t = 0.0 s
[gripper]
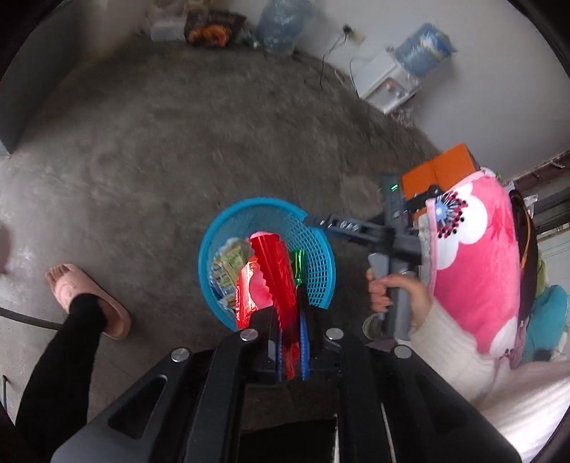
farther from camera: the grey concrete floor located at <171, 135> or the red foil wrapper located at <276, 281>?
The grey concrete floor lies farther out.
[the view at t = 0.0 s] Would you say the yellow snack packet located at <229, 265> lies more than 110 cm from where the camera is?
No.
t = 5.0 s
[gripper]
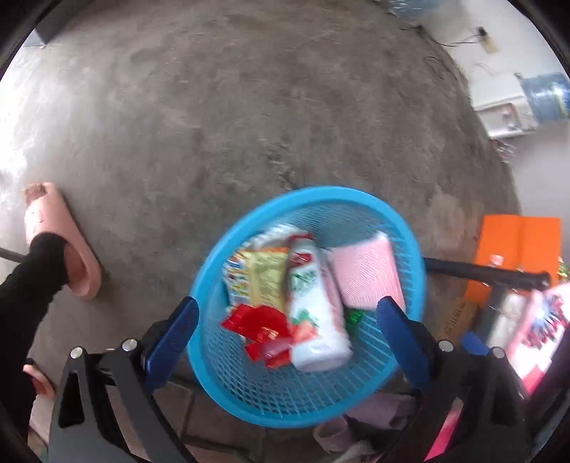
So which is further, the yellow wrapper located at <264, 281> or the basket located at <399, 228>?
Farther: the yellow wrapper
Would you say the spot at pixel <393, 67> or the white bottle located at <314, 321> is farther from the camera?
Looks like the spot at pixel <393, 67>.
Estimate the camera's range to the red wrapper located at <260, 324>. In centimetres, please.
I'd estimate 25.5 cm.
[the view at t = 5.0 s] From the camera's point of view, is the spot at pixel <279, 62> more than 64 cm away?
No.
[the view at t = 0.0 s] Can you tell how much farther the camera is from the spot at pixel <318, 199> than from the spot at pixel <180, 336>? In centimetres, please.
Depth difference is 28.4 cm.
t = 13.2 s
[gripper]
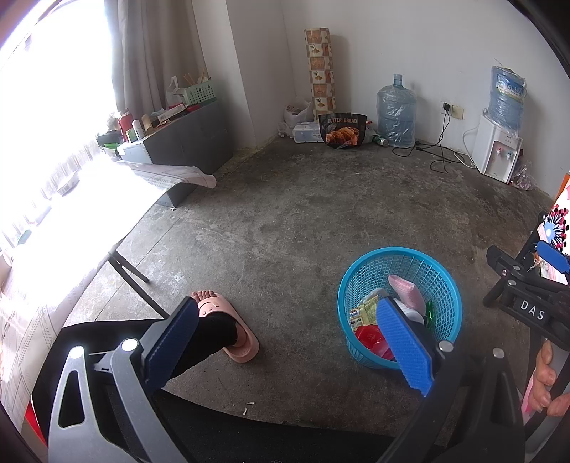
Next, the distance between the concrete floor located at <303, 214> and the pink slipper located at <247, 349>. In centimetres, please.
54.2 cm
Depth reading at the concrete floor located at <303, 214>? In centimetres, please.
Close to 85.3 cm.
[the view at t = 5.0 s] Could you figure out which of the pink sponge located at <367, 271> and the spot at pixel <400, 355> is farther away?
Looks like the pink sponge located at <367, 271>.
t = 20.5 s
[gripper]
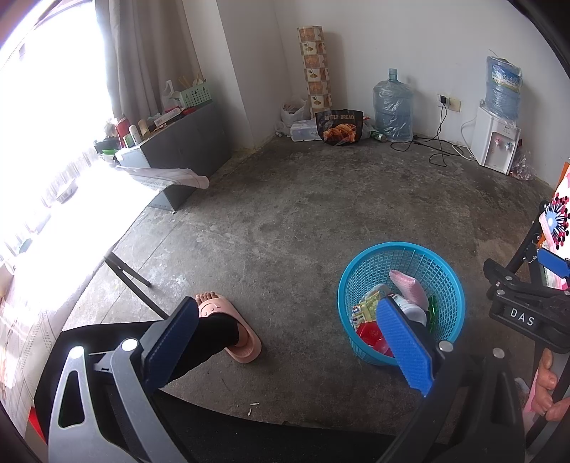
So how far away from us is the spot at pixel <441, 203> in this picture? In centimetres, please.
75.5 cm from the camera.
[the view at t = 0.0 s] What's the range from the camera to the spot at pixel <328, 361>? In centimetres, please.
Roughly 8.1 cm from the viewpoint.
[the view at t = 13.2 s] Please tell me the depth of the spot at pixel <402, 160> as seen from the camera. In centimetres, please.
The spot at pixel <402, 160> sits about 105.9 cm away.
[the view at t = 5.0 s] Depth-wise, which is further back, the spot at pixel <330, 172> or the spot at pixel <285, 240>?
My answer is the spot at pixel <330, 172>.
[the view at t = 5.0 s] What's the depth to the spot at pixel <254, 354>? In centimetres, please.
Maybe 24.9 cm.
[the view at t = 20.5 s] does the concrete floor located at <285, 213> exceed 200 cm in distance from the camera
No.
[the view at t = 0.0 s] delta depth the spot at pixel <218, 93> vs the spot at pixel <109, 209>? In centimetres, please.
I'd say 22.6 cm.
